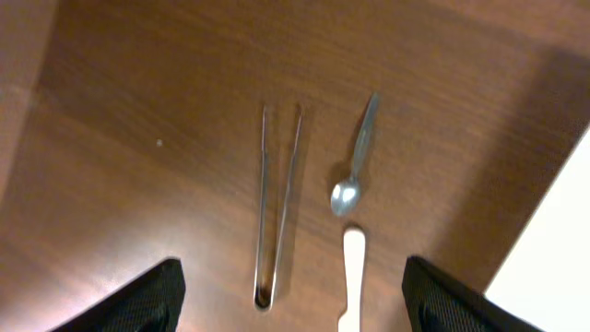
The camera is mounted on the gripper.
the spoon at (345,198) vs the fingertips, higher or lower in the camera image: Higher.
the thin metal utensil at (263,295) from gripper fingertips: 282 mm.
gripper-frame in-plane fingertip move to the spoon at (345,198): Right by 51 mm and down by 95 mm.
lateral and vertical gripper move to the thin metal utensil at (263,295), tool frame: Left by 38 mm and down by 217 mm.
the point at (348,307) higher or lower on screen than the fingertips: Lower.
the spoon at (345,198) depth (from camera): 311 mm.
